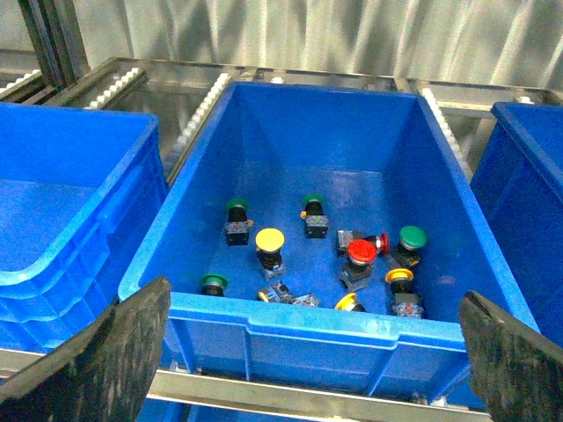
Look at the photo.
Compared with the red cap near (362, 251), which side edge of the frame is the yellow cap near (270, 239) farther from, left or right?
Right
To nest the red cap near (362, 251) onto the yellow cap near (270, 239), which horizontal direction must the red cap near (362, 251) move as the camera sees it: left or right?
Left
